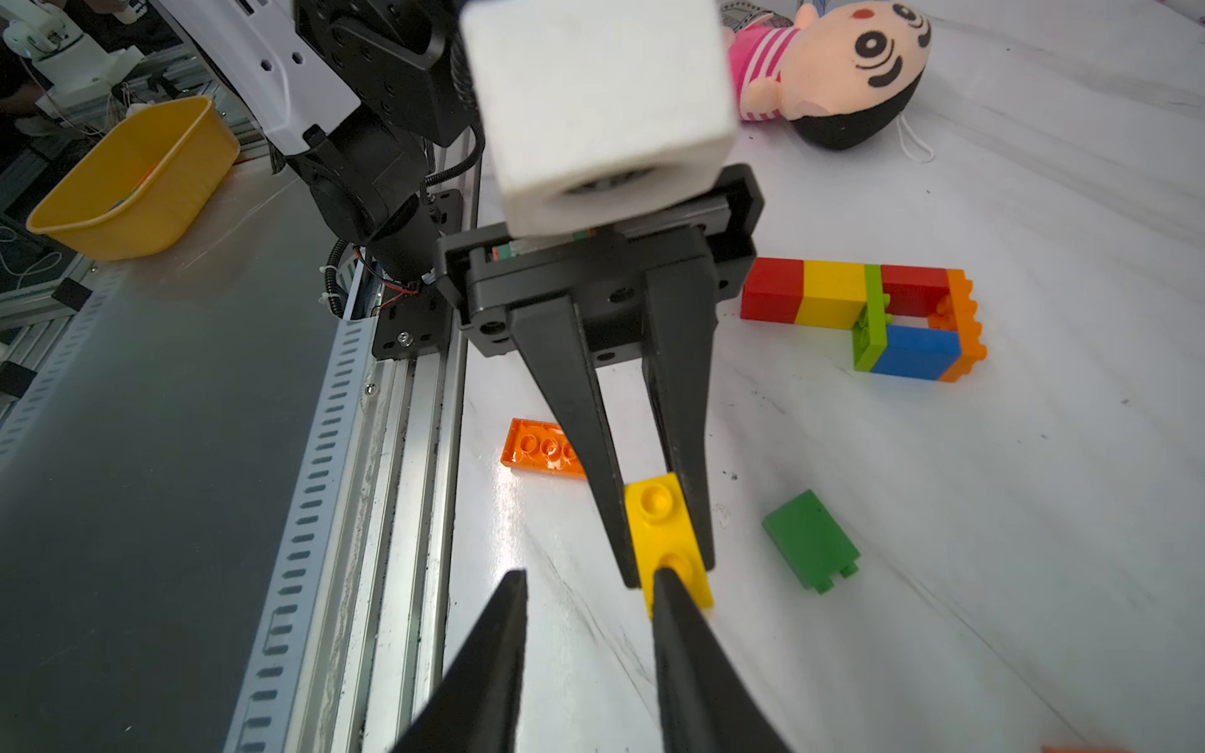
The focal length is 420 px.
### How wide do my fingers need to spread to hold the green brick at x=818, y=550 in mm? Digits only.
34

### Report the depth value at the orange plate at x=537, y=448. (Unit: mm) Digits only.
294

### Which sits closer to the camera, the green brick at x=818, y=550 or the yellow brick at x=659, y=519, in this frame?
yellow brick

